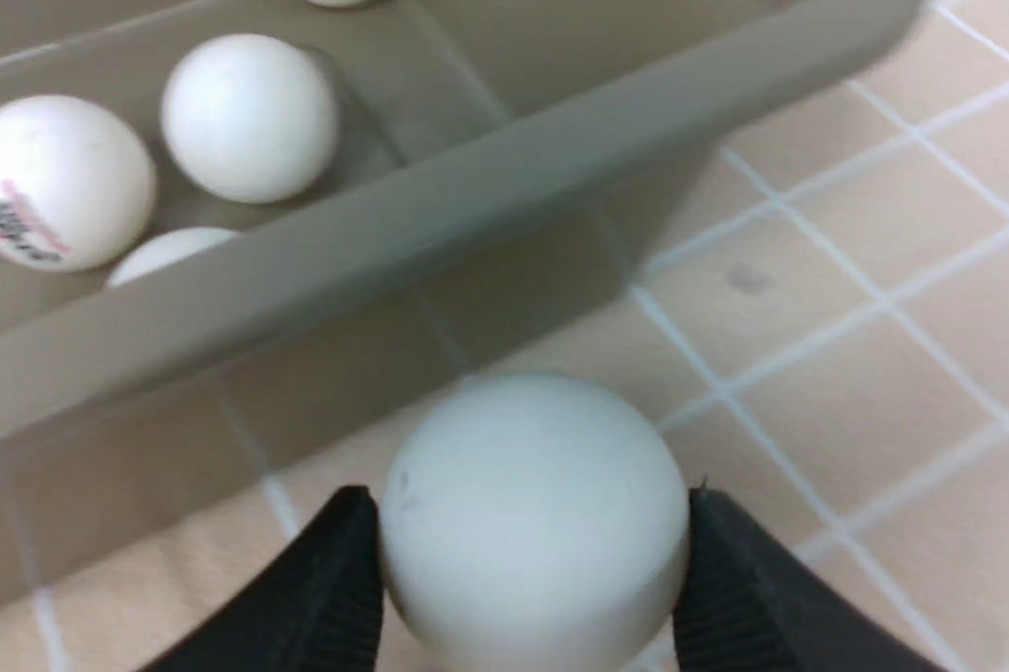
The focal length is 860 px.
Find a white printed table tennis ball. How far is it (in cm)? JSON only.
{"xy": [533, 508], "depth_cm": 10.3}
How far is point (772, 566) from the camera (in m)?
0.094
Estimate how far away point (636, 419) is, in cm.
11.9
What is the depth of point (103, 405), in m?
0.094
